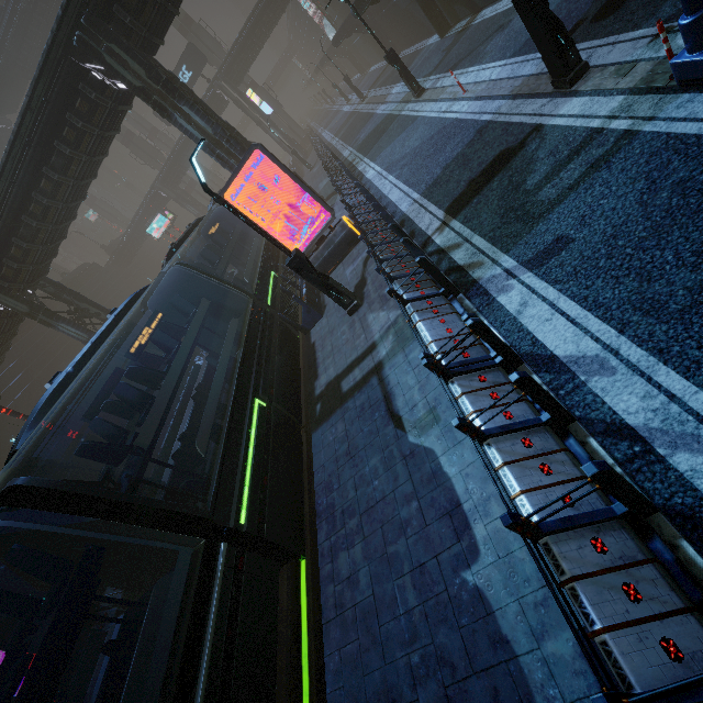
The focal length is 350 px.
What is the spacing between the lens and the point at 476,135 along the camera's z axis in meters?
10.7

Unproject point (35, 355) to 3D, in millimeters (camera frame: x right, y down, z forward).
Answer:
(-28076, 342, 31250)

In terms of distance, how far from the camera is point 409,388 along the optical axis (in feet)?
23.2

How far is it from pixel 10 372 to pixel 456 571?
125 ft

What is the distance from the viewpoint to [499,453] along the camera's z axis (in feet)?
13.5

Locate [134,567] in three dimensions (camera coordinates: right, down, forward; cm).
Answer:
(-385, 383, 623)

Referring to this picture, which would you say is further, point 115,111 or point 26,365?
point 26,365

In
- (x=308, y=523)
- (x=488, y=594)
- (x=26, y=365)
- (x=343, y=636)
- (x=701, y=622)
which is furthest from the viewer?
(x=26, y=365)

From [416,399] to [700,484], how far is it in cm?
401

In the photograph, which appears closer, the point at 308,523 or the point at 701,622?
the point at 701,622

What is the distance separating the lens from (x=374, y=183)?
16250 mm

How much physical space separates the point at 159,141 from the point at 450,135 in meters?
62.3

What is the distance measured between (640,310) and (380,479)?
4.65m

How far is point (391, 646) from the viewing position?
466cm

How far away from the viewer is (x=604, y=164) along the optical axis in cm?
620

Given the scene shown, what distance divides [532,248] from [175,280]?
10242 mm

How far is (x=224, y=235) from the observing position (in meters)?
16.1

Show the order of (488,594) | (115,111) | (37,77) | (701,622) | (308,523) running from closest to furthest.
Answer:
1. (701,622)
2. (488,594)
3. (308,523)
4. (37,77)
5. (115,111)

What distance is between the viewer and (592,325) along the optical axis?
484 cm

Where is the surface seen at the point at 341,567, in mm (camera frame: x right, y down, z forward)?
(-178, 3692, 6012)

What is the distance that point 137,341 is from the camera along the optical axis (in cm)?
758

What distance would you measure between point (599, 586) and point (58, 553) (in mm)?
7463

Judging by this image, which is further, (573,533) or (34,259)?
(34,259)
